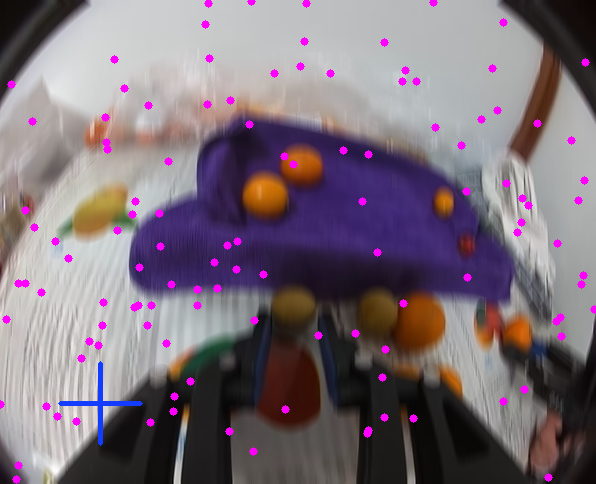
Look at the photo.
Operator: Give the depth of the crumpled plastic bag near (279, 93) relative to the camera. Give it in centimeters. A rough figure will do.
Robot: ~25 centimeters
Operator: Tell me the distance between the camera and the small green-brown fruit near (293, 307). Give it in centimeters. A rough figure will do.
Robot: ~12 centimeters
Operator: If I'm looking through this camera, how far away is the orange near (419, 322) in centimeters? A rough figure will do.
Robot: ~12 centimeters
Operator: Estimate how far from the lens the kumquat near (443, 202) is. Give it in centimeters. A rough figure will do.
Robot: ~25 centimeters
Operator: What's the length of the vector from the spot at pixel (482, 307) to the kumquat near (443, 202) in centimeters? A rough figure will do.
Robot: ~15 centimeters
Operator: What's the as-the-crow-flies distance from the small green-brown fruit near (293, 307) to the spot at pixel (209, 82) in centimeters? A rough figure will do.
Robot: ~28 centimeters
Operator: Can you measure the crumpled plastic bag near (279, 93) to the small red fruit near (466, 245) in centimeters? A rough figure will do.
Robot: ~30 centimeters
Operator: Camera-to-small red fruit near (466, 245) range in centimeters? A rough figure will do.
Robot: ~22 centimeters
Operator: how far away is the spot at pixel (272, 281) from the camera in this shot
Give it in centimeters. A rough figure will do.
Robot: ~13 centimeters
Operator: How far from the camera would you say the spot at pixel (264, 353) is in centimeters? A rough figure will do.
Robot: ~9 centimeters
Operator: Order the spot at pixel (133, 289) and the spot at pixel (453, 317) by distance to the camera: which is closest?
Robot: the spot at pixel (133, 289)
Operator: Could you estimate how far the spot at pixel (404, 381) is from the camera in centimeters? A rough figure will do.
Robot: ~7 centimeters
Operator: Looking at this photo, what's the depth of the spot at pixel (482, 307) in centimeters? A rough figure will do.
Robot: ~18 centimeters
